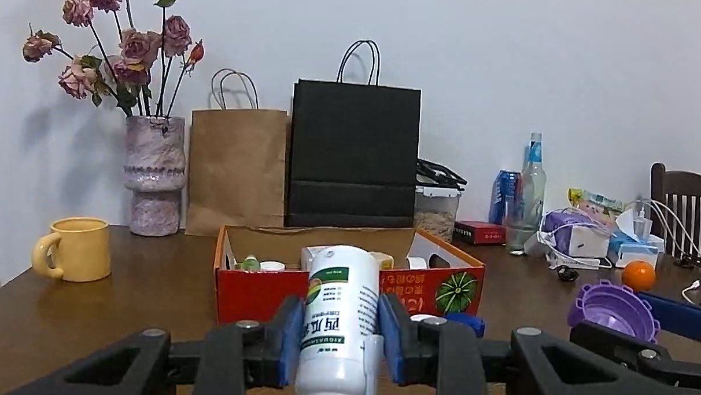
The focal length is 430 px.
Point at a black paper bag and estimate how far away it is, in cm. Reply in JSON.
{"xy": [355, 136], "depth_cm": 84.1}
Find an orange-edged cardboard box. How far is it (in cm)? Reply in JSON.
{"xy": [448, 285], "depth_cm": 50.4}
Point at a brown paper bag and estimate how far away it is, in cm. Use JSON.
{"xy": [236, 168], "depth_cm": 85.7}
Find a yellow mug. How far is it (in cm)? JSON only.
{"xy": [78, 241], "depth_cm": 51.6}
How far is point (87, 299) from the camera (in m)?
0.477
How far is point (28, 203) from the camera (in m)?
0.851
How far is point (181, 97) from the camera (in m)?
0.880
